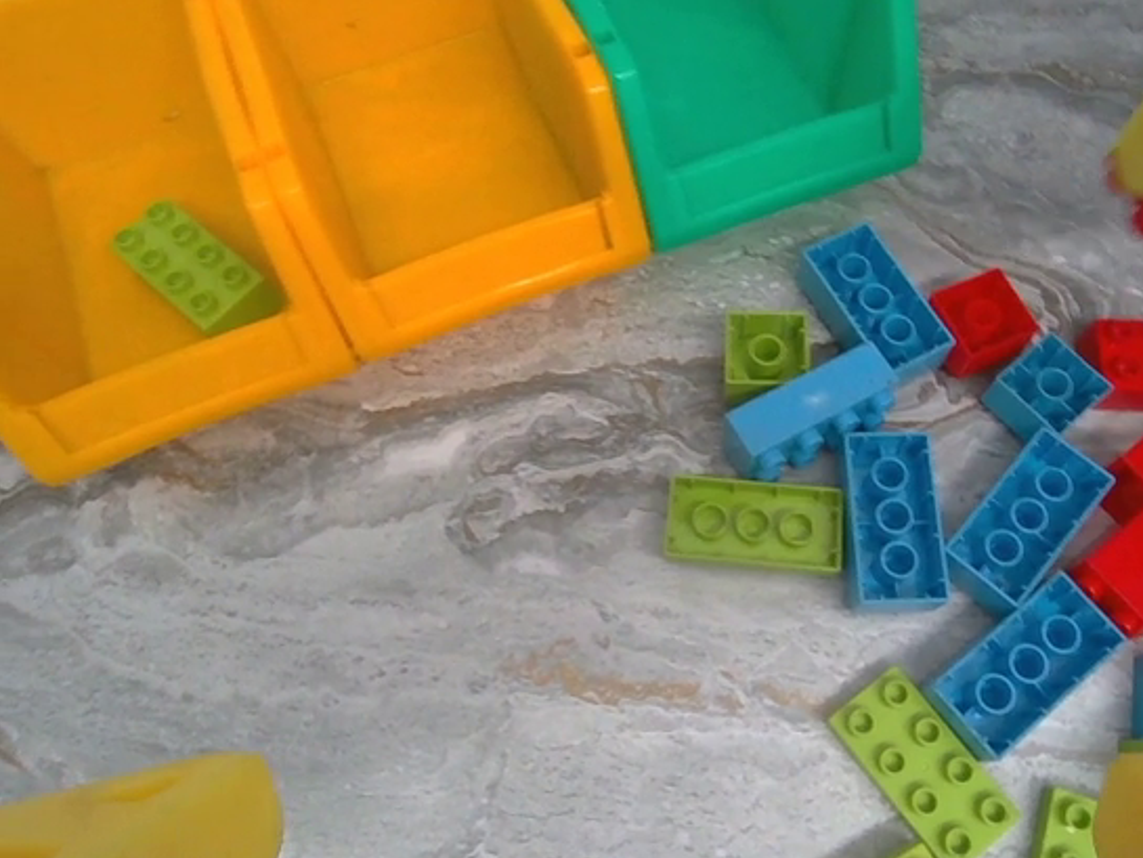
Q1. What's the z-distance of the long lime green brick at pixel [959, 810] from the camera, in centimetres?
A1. 27.3 centimetres.

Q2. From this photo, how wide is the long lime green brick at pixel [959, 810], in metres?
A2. 0.031 metres.

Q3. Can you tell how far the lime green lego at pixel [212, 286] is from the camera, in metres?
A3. 0.328 metres.

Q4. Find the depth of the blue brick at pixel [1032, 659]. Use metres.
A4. 0.280 metres.

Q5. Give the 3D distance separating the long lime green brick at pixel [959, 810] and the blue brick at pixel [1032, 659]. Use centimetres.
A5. 5.7 centimetres.

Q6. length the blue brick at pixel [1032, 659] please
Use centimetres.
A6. 6.6 centimetres.

